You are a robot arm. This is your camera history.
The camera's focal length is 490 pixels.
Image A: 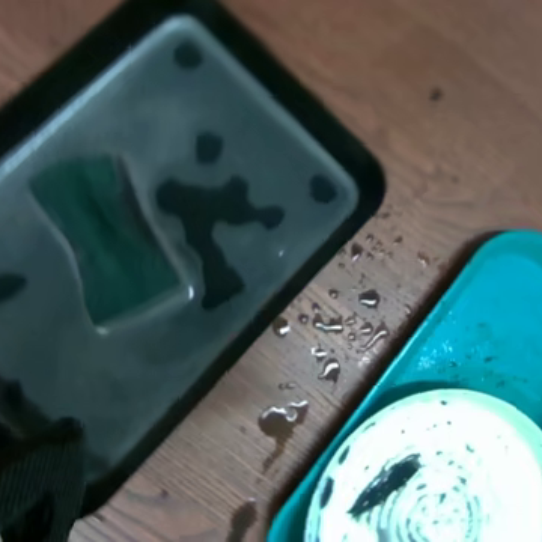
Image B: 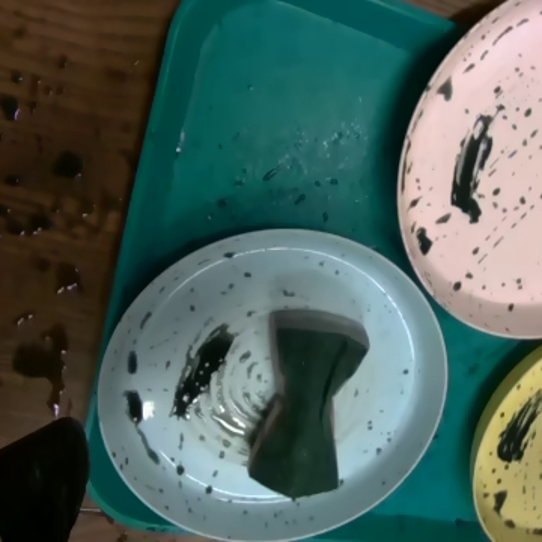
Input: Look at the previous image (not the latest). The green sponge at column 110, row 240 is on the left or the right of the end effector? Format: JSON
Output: {"estimate": "left"}
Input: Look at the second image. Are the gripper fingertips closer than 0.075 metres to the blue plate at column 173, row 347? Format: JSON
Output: {"estimate": false}
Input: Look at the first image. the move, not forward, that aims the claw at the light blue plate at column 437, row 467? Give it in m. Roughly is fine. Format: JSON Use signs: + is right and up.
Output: {"right_m": 0.08, "up_m": -0.19}
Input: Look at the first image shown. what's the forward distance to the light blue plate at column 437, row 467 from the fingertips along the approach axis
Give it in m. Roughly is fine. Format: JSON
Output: {"estimate_m": 0.17}
